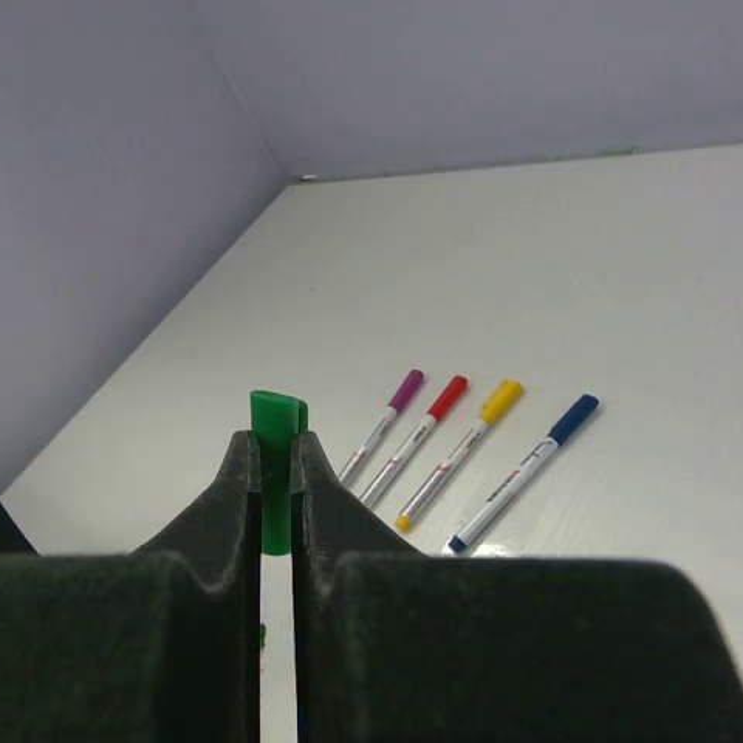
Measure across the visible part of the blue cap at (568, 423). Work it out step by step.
Actual size ≈ 4.0 cm
Opposite edges: (555, 439), (593, 396)
Apparent size = √((593 - 555)² + (439 - 396)²) = 57 px
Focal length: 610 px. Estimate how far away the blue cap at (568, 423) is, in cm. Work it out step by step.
Depth = focal length · actual size / apparent size = 610 · 4.0 / 57 = 42.8 cm
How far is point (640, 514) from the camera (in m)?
0.349
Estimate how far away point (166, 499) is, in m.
0.575
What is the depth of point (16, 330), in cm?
74.9
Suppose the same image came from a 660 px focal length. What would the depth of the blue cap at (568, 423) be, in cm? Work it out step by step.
Depth = focal length · actual size / apparent size = 660 · 4.0 / 57 = 46.3 cm
